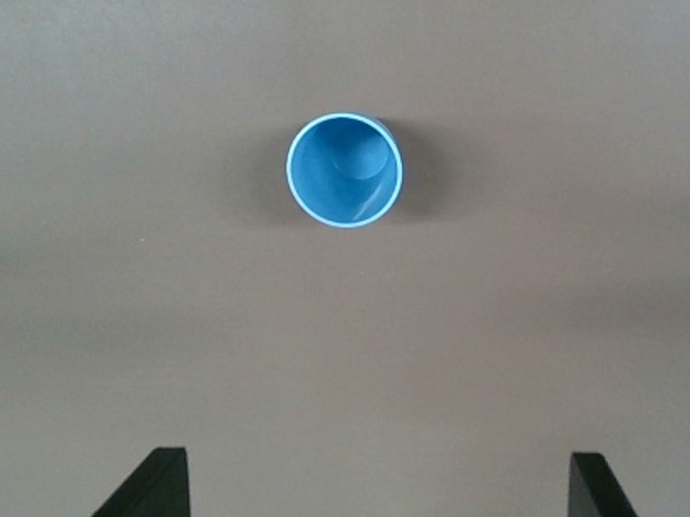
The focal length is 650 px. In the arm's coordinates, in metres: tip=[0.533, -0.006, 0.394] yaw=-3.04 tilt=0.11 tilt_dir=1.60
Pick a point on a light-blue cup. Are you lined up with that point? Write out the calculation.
Light-blue cup: pixel (344, 161)
Where the gripper would land: (413, 193)
Error right in the image ≈ -0.057 m
Error up in the image ≈ 0.029 m
Image right, in the arm's axes = (cos(yaw), sin(yaw)) = (cos(-3.04), sin(-3.04)) = (-0.995, -0.101)
Image up, in the arm's axes = (-sin(yaw), cos(yaw)) = (0.101, -0.995)
Move = error right × image right + error up × image up = -0.057 × (-0.995, -0.101) + 0.029 × (0.101, -0.995) = (0.060, -0.023) m
Target = tip + move = (0.533, -0.006) + (0.060, -0.023) = (0.593, -0.029) m
Length of the move = √(0.060² + (-0.023)²) = 0.064 m
Lined up (within 0.02 m)? 0.064 ≥ 0.02, so no
